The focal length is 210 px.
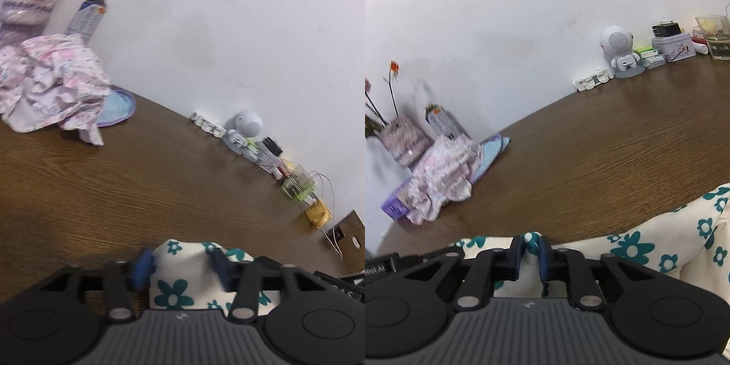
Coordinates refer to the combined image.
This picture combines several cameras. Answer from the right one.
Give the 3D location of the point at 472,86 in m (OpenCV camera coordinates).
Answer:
(-0.209, -0.280, 0.537)

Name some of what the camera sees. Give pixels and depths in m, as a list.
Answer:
- flower vase (402,140): 0.518 m
- white robot figurine (620,47): 0.403 m

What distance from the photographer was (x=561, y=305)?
53 millimetres

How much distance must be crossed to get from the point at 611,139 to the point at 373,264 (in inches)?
12.17

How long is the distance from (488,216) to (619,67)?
459 millimetres

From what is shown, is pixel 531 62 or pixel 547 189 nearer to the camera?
pixel 547 189

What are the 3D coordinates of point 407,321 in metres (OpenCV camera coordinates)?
(-0.036, 0.037, 0.037)

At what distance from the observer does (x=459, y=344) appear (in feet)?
0.118

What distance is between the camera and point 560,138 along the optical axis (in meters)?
0.363

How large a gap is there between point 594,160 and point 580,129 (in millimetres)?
108

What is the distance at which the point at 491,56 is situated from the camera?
486 mm

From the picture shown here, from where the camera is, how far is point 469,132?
625mm

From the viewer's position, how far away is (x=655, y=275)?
6.5 cm

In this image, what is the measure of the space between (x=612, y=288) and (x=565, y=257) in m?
0.029

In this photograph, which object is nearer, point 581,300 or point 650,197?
point 581,300

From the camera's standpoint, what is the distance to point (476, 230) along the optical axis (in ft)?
0.921

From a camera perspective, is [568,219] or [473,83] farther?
[473,83]

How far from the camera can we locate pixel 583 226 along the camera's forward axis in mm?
197
